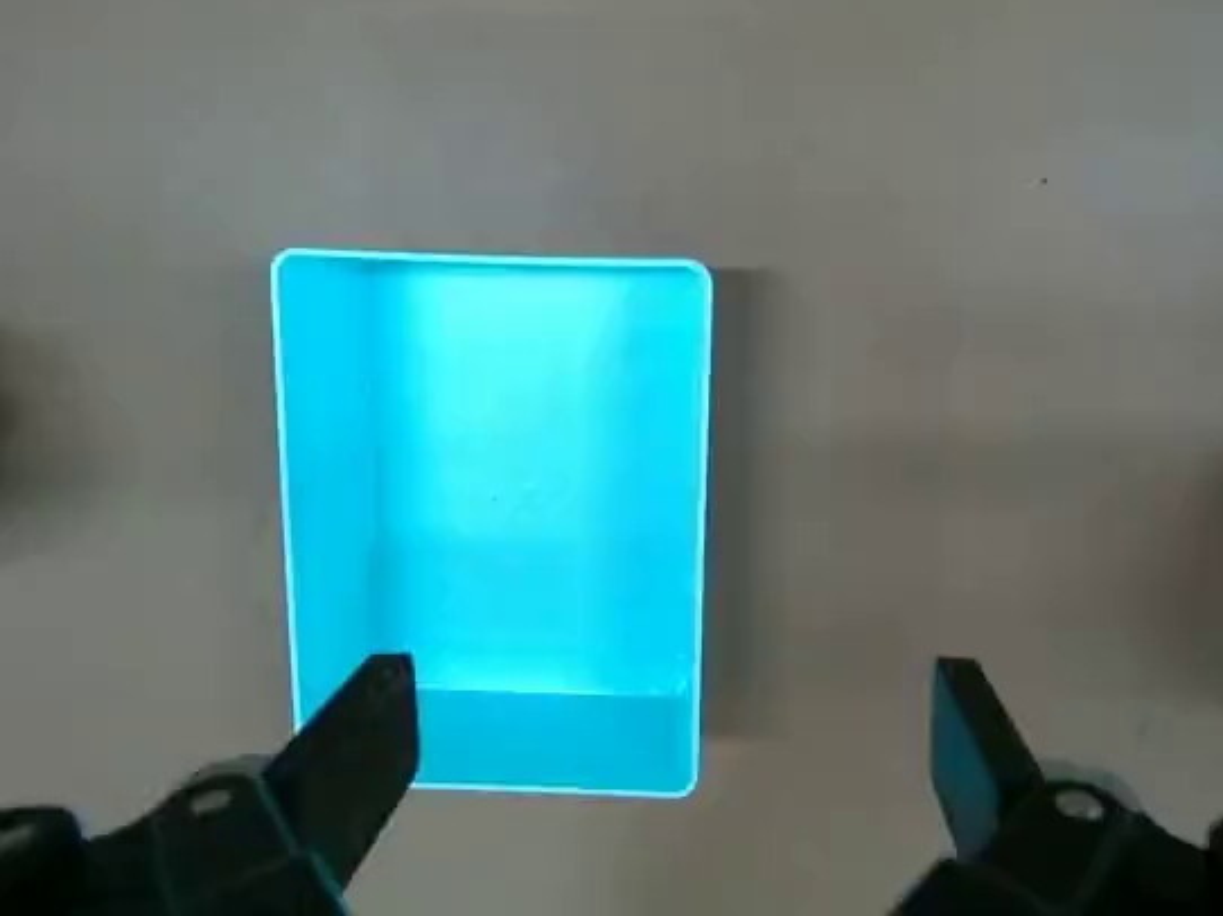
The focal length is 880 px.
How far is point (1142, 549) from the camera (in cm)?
60.1
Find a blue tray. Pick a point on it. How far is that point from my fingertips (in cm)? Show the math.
Where the fingertips would meet: pixel (679, 671), depth ~ 15.6 cm
Blue tray: pixel (493, 418), depth ~ 58.6 cm
Ahead = object depth - fingertip depth = 58.6 - 15.6 = 43.0 cm
Right of the fingertips ~ -14.8 cm
Down from the fingertips ~ -3.0 cm
Distance = sqrt(ahead**2 + right**2 + down**2) = sqrt(43.0**2 + (-14.8)**2 + (-3.0)**2) = 45.6 cm
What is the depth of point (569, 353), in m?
0.58
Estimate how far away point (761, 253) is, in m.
0.57
